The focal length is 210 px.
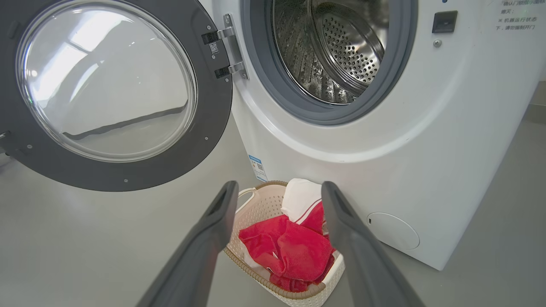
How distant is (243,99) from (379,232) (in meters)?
0.446

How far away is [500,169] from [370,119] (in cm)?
17.4

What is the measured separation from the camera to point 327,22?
1.890ft

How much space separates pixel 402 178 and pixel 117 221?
88.8cm

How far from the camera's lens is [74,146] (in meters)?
0.375

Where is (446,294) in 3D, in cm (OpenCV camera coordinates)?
(32.5, 26.3, 36.9)

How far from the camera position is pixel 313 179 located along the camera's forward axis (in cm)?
51.3

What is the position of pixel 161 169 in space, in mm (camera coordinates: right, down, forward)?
(-258, 37, 481)

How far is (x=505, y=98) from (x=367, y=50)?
425 millimetres

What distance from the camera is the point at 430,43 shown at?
23.8 cm

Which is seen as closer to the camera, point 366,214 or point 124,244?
point 366,214

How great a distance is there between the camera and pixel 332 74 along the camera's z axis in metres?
0.640

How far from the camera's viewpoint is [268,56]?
46.8 cm

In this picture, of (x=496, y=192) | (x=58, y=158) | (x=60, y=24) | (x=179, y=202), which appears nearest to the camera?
(x=60, y=24)

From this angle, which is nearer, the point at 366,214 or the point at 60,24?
the point at 60,24

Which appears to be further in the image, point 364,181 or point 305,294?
point 364,181

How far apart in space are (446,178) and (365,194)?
0.490ft

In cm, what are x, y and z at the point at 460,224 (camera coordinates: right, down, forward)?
(28.9, 11.0, 30.8)

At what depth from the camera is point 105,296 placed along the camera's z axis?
0.502m

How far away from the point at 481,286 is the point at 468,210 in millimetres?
213

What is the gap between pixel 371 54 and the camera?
0.562 meters

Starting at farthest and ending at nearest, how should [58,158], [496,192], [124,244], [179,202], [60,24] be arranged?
[179,202], [124,244], [496,192], [58,158], [60,24]

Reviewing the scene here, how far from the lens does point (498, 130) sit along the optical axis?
0.220 meters
